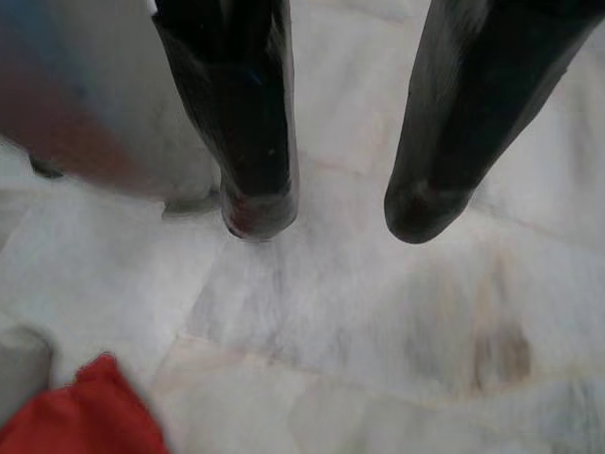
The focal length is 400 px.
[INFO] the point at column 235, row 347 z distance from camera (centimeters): 59.0
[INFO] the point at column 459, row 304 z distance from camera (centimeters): 60.3
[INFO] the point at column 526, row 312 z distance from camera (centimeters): 60.3
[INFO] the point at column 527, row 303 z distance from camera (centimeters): 60.5
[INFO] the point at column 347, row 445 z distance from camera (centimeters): 57.6
